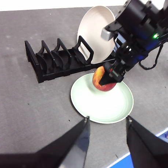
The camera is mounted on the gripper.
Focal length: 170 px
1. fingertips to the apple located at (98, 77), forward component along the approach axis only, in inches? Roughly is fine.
13 inches
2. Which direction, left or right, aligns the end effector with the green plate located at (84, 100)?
left
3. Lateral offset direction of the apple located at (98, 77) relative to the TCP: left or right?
left
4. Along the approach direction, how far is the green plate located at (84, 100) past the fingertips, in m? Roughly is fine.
0.35 meters
